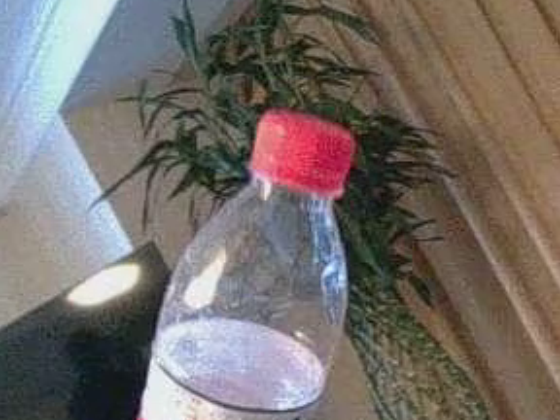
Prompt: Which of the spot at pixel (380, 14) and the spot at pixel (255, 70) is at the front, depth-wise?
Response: spot at pixel (255, 70)

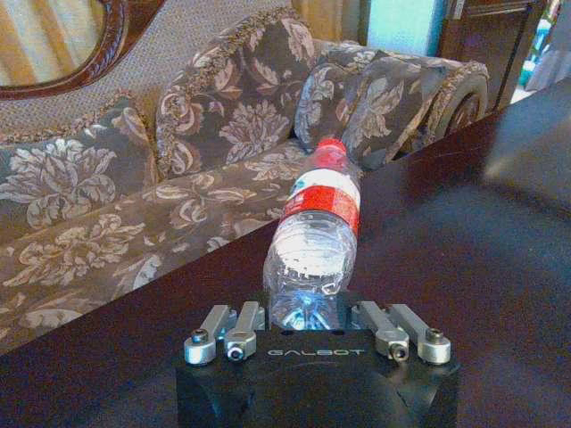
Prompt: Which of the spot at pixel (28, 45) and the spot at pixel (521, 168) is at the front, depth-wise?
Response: spot at pixel (521, 168)

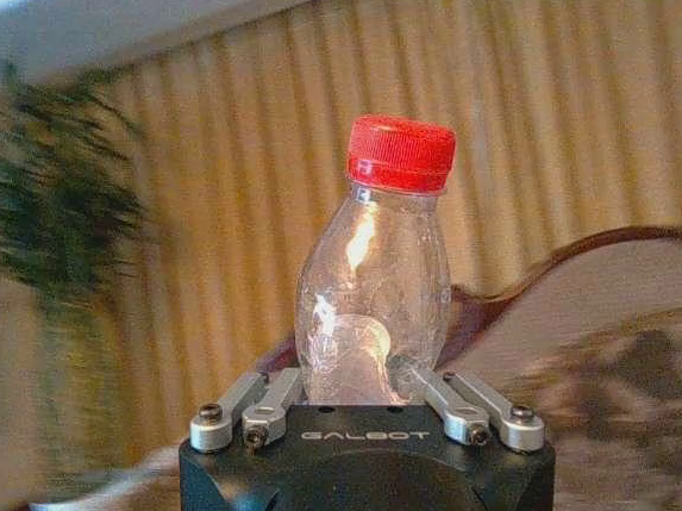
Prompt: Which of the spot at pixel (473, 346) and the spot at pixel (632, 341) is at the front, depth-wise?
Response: spot at pixel (632, 341)

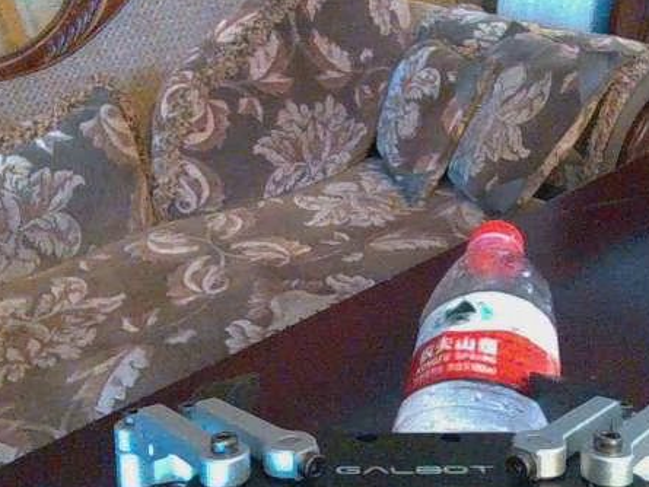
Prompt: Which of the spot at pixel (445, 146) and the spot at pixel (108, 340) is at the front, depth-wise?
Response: spot at pixel (108, 340)

